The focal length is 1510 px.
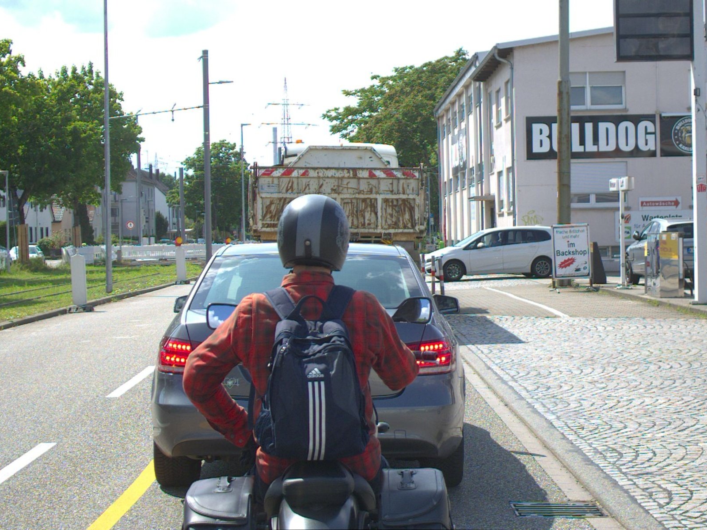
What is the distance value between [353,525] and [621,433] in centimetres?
703

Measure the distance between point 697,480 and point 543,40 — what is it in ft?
135

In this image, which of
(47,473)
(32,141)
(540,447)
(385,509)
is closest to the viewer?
(385,509)

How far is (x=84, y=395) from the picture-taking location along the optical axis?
1445cm

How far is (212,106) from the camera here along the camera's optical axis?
70.0 m

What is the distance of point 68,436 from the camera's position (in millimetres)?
11527

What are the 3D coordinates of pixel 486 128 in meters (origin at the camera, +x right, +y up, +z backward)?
(5.83, 5.96, -66.37)

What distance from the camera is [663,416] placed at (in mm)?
12226

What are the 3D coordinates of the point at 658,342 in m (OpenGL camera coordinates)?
(3.85, -0.98, -19.08)

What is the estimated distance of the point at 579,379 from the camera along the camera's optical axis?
50.0ft

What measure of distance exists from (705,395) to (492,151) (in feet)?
164

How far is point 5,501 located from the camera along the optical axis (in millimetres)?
8735

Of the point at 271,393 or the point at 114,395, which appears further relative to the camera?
the point at 114,395

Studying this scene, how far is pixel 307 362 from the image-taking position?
15.3ft

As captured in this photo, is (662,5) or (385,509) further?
(662,5)

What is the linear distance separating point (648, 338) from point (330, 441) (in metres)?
16.0

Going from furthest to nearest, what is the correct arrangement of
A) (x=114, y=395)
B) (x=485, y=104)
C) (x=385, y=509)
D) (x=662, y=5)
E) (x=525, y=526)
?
(x=485, y=104)
(x=662, y=5)
(x=114, y=395)
(x=525, y=526)
(x=385, y=509)

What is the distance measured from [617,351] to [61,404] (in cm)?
731

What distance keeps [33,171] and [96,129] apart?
13.5ft

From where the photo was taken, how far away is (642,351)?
1797 centimetres

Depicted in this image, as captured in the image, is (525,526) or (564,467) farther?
(564,467)

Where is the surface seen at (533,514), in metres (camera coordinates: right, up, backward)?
(1.01, -1.40, -8.55)

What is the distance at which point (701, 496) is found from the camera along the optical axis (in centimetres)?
859
